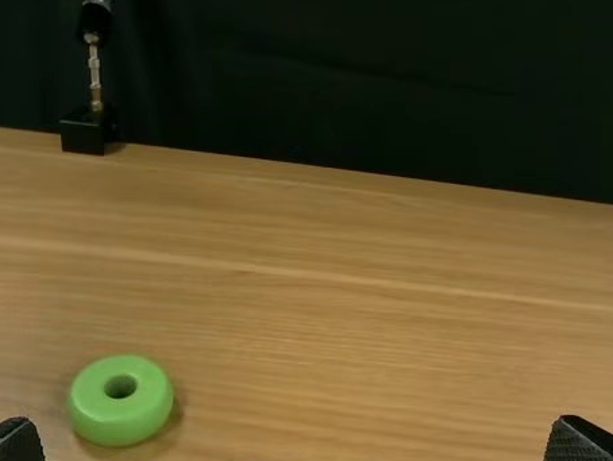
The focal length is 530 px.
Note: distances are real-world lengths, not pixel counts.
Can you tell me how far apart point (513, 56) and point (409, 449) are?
1.752 ft

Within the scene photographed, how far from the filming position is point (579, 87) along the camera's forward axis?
0.667 metres

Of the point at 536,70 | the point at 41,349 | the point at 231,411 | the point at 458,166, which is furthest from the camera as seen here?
the point at 458,166

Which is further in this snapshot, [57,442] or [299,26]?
[299,26]

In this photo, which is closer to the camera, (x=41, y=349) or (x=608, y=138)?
(x=41, y=349)

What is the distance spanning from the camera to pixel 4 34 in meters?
0.640

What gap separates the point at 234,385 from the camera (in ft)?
0.998

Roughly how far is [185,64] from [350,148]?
238 mm

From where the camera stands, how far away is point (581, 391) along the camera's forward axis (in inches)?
13.52

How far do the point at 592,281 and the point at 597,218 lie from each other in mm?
161

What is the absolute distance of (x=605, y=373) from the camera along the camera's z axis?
36.3 cm

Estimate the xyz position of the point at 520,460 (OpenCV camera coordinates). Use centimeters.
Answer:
(11.8, 12.7, 28.6)

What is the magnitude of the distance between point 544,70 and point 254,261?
1.527 ft

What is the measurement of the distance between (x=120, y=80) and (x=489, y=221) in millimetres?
486

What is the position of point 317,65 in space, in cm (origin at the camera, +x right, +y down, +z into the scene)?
(1.4, -20.5, 66.5)

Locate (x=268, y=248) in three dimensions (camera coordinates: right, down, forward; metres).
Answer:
(-0.033, 0.015, 0.446)

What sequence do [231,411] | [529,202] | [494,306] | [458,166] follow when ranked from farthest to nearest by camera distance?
[458,166]
[529,202]
[494,306]
[231,411]

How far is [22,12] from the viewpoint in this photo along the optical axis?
628mm

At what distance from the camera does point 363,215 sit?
525 millimetres

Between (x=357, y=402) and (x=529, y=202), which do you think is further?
(x=529, y=202)

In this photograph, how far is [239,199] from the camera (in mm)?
517

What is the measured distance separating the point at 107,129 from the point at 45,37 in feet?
0.569

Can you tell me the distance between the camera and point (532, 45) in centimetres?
64.6
